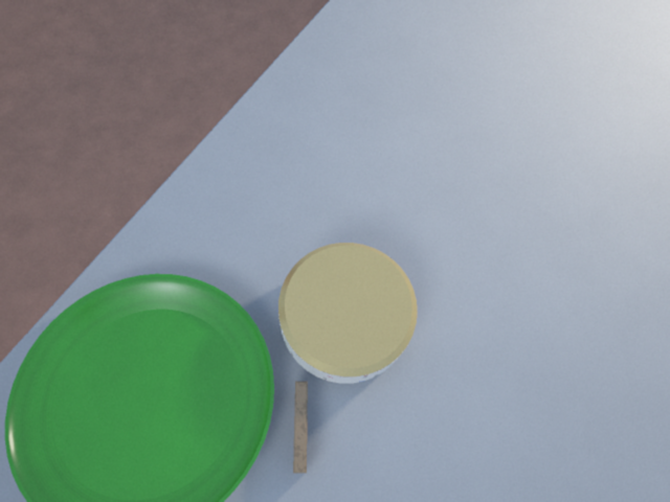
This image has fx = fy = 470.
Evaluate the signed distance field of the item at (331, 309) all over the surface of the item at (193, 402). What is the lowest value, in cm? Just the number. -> 1
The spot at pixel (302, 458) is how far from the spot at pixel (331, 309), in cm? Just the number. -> 9
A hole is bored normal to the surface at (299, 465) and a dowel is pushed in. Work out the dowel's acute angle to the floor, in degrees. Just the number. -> 89
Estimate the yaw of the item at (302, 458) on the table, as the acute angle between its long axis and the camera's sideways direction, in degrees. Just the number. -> 89
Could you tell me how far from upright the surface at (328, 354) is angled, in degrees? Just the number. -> 90
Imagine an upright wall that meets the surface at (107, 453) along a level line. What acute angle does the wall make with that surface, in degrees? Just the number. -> 90
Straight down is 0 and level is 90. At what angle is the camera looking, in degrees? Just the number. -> 24
